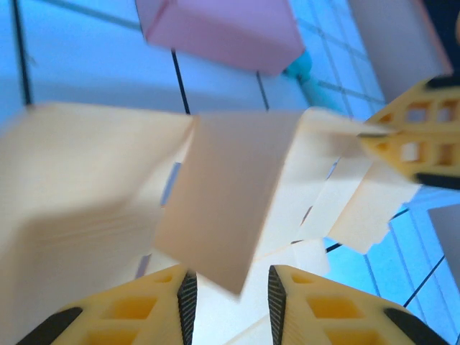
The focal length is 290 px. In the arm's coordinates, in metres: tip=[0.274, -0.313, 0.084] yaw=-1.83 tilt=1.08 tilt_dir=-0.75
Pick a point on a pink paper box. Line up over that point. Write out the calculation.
Pink paper box: pixel (253, 35)
Going straight down, the gripper lands at: (132, 286)
Gap right in the picture ≈ 0.055 m
Gap up in the picture ≈ 0.190 m
Picture right, in the arm's axes = (cos(yaw), sin(yaw)) = (cos(-1.83), sin(-1.83)) = (-0.256, -0.967)
Picture up, in the arm's axes = (-sin(yaw), cos(yaw)) = (0.967, -0.256)
Move = gap right * picture right + gap up * picture up = 0.055 * (-0.256, -0.967) + 0.190 * (0.967, -0.256) = (0.170, -0.102) m
New position = tip + move = (0.274, -0.313) + (0.170, -0.102) = (0.444, -0.415) m
Length of the move = sqrt(0.170^2 + (-0.102)^2) = 0.198 m
Lined up before moving (within 0.02 m)? 0.198 >= 0.02, so no
